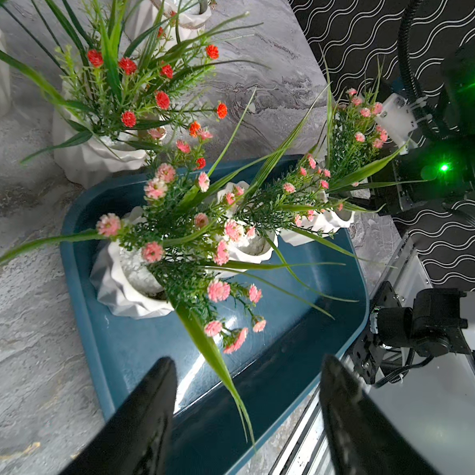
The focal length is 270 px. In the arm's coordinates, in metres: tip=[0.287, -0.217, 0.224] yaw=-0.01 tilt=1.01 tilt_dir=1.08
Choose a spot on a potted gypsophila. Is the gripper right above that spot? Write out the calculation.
Potted gypsophila: at (118, 104)
Spot straight below the gripper: (117, 353)
Offset right in the image ≈ -0.052 m
Offset up in the image ≈ 0.146 m
Image right, in the arm's axes = (cos(yaw), sin(yaw)) = (cos(-0.01), sin(-0.01)) = (1.000, -0.010)
Image up, in the arm's axes = (-sin(yaw), cos(yaw)) = (0.010, 1.000)
Move = offset right × image right + offset up × image up = -0.052 × (1.000, -0.010) + 0.146 × (0.010, 1.000) = (-0.051, 0.147) m
Target = tip + move = (0.287, -0.217) + (-0.051, 0.147) = (0.236, -0.070) m
Distance to move = √((-0.051)² + 0.147²) = 0.156 m
Lined up (within 0.02 m)? 0.156 ≥ 0.02, so no
